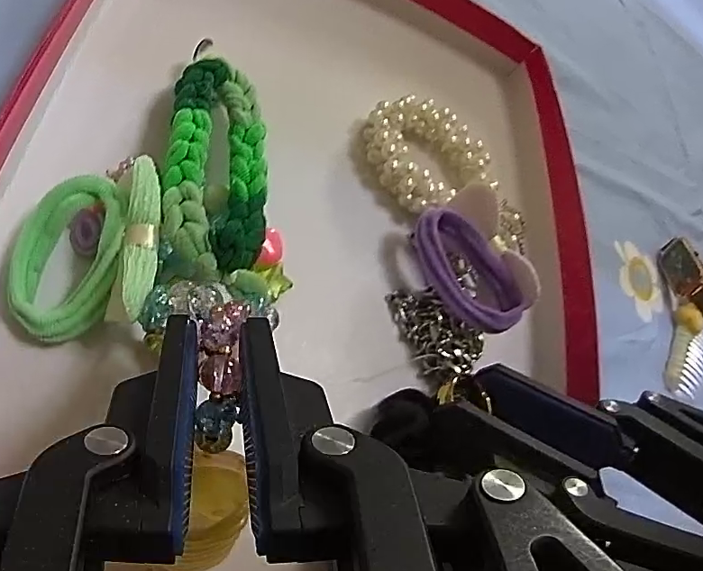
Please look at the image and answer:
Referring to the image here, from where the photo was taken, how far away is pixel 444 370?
188 mm

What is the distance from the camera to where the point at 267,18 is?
0.683 feet

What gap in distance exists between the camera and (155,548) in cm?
6.7

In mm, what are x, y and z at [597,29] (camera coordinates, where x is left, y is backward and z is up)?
(-203, -372, 184)

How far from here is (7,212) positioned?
0.431ft

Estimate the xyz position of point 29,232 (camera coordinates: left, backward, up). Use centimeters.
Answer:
(8.3, -12.7, 1.2)

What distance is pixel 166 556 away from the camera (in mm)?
68

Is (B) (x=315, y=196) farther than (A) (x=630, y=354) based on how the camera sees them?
No

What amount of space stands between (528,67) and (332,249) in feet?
0.55

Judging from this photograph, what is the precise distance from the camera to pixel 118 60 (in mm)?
166

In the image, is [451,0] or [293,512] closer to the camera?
[293,512]

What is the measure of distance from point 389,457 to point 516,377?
9.5 centimetres

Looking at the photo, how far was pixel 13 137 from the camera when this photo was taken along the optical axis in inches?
5.02

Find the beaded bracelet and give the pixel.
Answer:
[219,348]

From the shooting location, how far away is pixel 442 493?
8.2 centimetres

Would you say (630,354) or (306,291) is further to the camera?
(630,354)

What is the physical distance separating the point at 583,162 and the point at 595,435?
0.19m

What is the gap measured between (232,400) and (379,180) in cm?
11.3
